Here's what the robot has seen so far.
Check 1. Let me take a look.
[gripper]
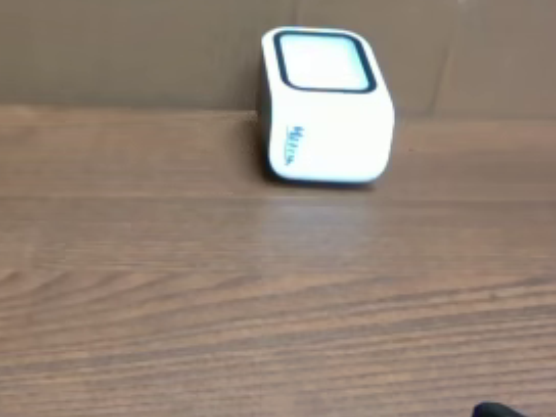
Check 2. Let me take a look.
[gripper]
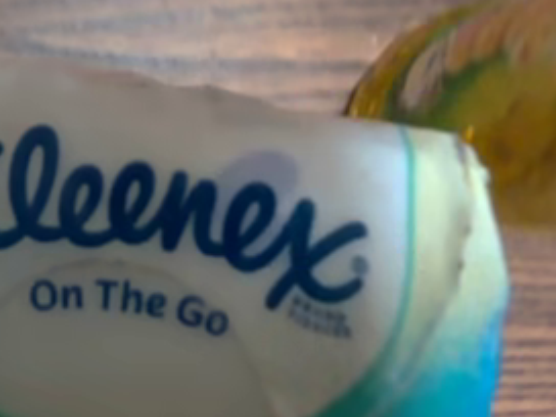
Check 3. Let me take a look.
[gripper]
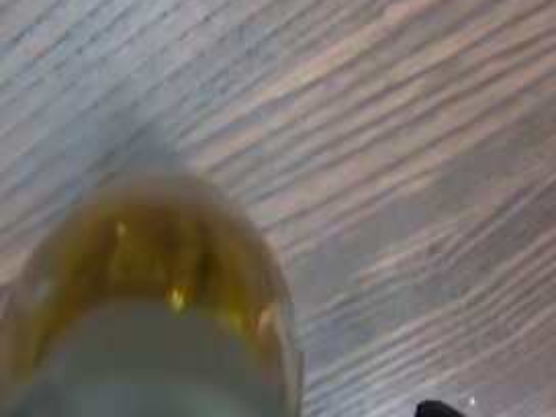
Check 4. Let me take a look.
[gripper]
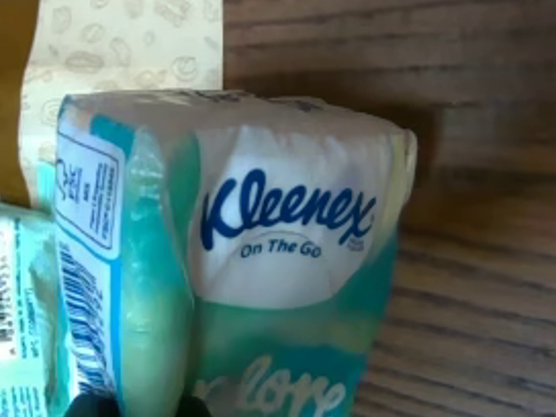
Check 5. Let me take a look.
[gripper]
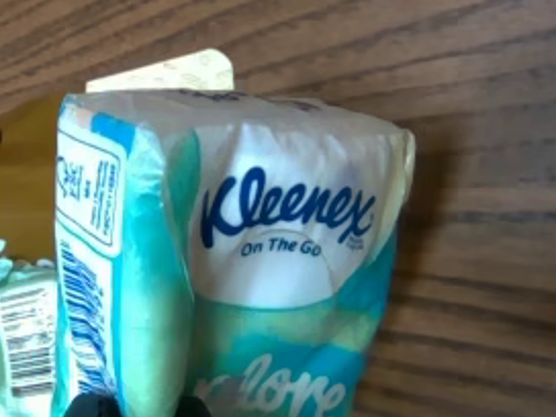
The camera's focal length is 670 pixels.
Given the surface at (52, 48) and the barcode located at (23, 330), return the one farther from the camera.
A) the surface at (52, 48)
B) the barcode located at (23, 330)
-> A)
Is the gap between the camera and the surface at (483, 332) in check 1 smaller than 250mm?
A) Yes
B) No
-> B)
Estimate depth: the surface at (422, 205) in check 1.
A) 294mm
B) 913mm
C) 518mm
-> C)
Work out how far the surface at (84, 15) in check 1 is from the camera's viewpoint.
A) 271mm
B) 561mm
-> B)
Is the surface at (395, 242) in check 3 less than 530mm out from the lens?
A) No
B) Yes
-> B)
